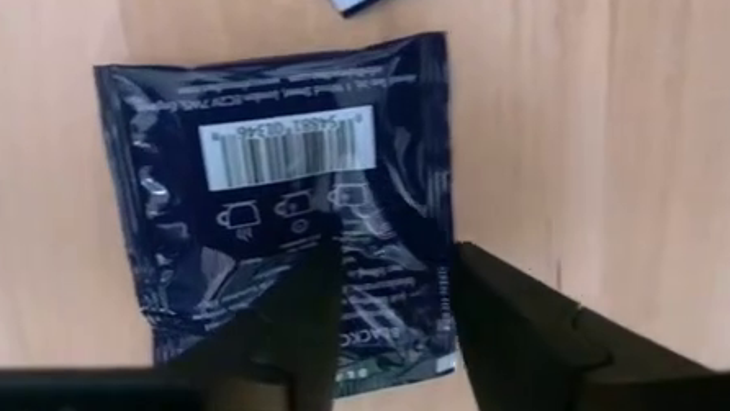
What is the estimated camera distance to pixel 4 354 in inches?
4.26

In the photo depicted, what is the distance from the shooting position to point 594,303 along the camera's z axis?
0.126 m

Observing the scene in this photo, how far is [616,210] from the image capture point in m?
0.119

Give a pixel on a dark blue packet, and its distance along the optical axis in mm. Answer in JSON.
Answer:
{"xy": [288, 212], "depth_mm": 98}

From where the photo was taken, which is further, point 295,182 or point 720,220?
point 720,220

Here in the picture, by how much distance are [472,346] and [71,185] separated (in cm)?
8.0

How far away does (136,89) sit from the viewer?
0.292 feet

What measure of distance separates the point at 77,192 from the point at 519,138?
89 mm

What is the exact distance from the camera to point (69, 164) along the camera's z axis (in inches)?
3.87

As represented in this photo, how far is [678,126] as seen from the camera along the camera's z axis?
0.115m

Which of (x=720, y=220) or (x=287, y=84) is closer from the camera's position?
(x=287, y=84)

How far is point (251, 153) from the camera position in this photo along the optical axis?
0.093 metres

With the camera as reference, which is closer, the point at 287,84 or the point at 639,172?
the point at 287,84

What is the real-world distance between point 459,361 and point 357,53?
74 millimetres

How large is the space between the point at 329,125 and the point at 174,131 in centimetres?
2.7

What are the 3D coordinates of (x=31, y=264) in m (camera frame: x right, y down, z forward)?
(-0.066, 0.012, 0.103)

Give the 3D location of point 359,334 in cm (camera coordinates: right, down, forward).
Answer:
(-0.1, 2.6, 10.9)

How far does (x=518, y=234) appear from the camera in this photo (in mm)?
117
